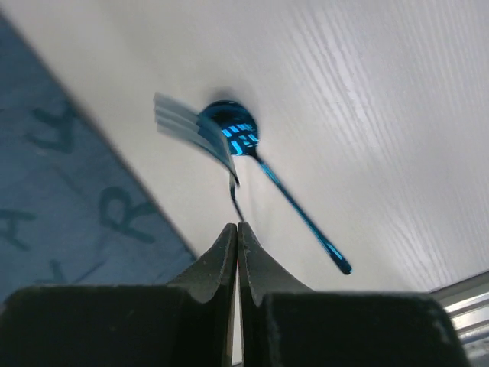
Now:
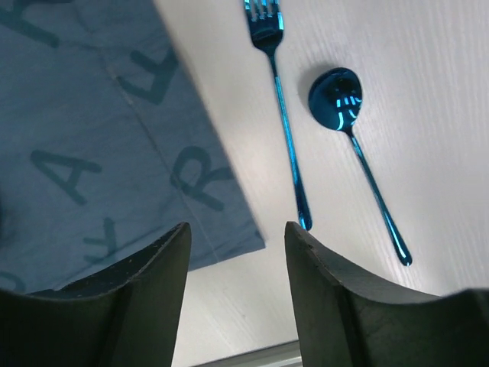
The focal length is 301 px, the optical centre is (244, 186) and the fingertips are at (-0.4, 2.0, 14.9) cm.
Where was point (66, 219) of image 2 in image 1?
[16, 265]
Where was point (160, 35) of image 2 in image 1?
[54, 92]
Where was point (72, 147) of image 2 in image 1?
[4, 200]
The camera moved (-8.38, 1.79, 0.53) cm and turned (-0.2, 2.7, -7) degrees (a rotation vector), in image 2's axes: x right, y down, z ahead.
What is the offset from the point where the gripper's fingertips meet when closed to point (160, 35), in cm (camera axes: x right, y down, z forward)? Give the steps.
Same point in image 1: (54, 92)
Lens distortion: small
Corrected for the turn = (54, 92) rotated by (0.2, -2.7, 7) degrees = (47, 64)
Disparity in x = 47 - 160 = -113 px
Pixels from centre = 47 - 244 = -197 px
Depth = (focal length × move right - pixels from centre × move ahead) / disparity = (301 × (-8.38) - (-197) × 0.53) / (-113) = (-2522.38 - (-104.41)) / (-113) = -2417.97 / (-113) = 21.4 cm
Right of the camera = (x - centre x) × depth / focal length = (160 - 244) × 21.4 / 301 = -6.0 cm
Down from the camera = (y - centre y) × depth / focal length = (35 - 186) × 21.4 / 301 = -10.7 cm
From the fingertips = (right, down, depth) - fingertips = (-6.0, -10.7, 21.4) - (-0.4, 2.0, 14.9) = (-5.6, -12.7, 6.5) cm
Is that point where the fingertips would close? no
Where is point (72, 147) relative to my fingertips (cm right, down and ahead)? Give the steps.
Same point in image 1: (4, 200)
Lens distortion: small
Corrected for the turn = (4, 200) rotated by (0.2, -2.7, 7) degrees = (-20, 168)
Disparity in x = -20 - 72 = -92 px
Pixels from centre = -20 - 244 = -264 px
Depth = (focal length × move right - pixels from centre × move ahead) / disparity = (301 × (-8.38) - (-264) × 0.53) / (-92) = (-2522.38 - (-139.92)) / (-92) = -2382.46 / (-92) = 25.9 cm
Right of the camera ≈ -15.0 cm
Down from the camera ≈ -3.4 cm
From the fingertips = (right, down, depth) - fingertips = (-15.0, -3.4, 25.9) - (-0.4, 2.0, 14.9) = (-14.6, -5.4, 11.0) cm
Is that point where the fingertips would close? no
